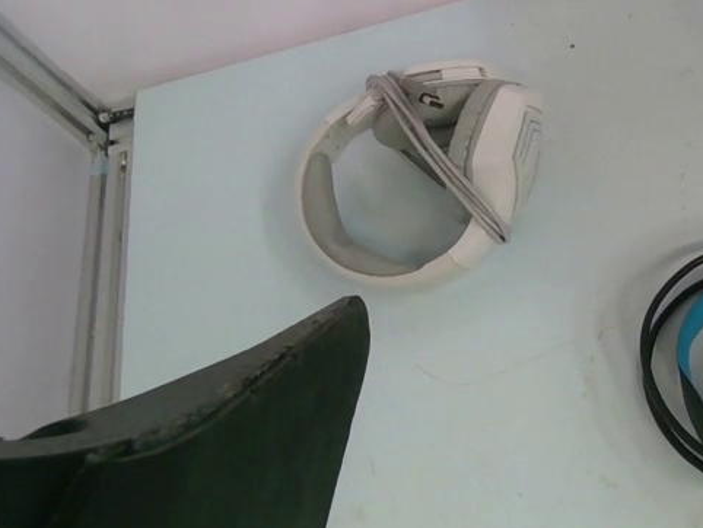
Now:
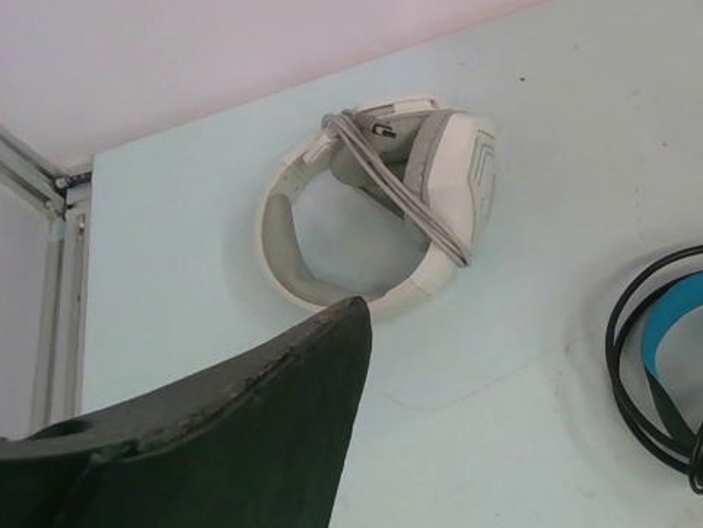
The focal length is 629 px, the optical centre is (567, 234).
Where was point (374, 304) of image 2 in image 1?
[408, 278]
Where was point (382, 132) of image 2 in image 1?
[430, 102]
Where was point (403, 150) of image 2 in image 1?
[448, 119]
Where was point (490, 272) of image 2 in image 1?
[529, 250]
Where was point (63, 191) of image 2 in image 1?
[106, 126]
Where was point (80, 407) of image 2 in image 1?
[121, 348]
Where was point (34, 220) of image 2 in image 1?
[76, 152]
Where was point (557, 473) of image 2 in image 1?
[582, 460]
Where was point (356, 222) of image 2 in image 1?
[395, 185]
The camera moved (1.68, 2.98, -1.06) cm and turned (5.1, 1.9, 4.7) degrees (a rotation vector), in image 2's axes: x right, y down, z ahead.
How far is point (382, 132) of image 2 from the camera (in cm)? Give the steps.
Match in image 1: (430, 102)
Lens distortion: small
Without the rotation = (430, 102) rotated by (-5.1, -1.9, -4.7) degrees = (402, 171)
Shift in y = 171 − 132 = 39 px
Pixels from centre = 171 − 234 = -63 px
Depth = (focal length × move down − pixels from centre × move ahead) / shift = (629 × 2.98 − (-63) × (-1.06)) / 39 = (1874.42 − 66.78) / 39 = 1807.64 / 39 = 46.3 cm
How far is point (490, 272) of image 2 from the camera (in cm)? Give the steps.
Match in image 1: (529, 250)
Lens distortion: small
Without the rotation = (529, 250) rotated by (-5.1, -1.9, -4.7) degrees = (511, 310)
Shift in y = 310 − 272 = 38 px
Pixels from centre = 310 − 234 = 76 px
Depth = (focal length × move down − pixels from centre × move ahead) / shift = (629 × 2.98 − 76 × (-1.06)) / 38 = (1874.42 − (-80.56)) / 38 = 1954.98 / 38 = 51.4 cm
